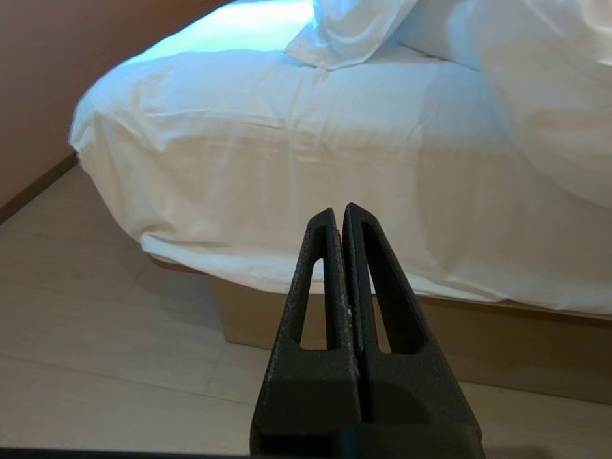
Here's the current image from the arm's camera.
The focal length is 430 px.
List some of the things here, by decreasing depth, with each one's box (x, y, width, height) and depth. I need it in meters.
1. white pillow: [285, 0, 132, 70]; 0.596 m
2. white pillow: [394, 0, 86, 70]; 0.590 m

